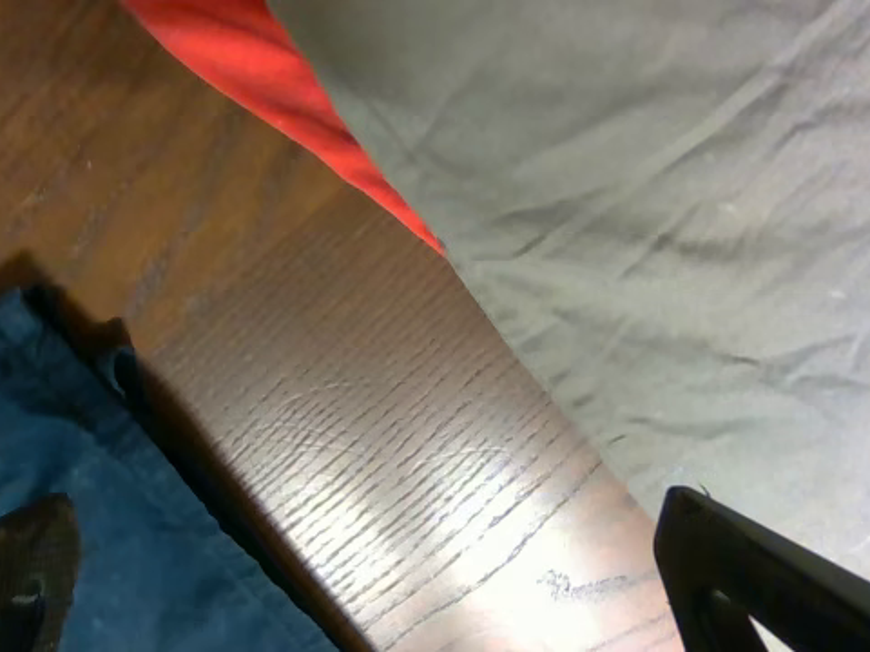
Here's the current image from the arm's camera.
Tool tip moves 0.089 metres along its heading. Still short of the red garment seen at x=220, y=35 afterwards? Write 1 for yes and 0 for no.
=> 1
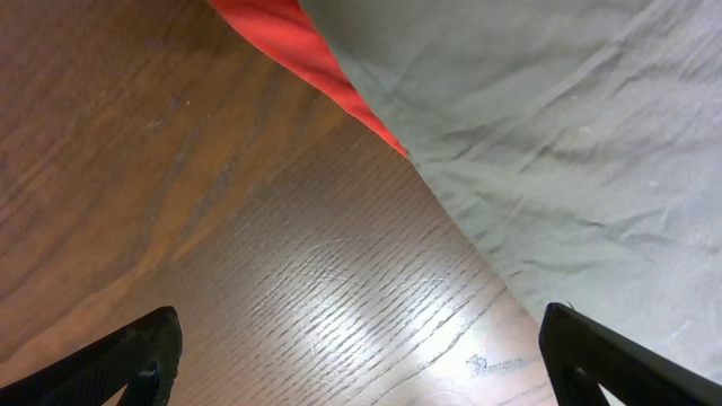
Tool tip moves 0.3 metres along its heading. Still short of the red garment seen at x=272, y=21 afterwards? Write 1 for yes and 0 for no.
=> 0
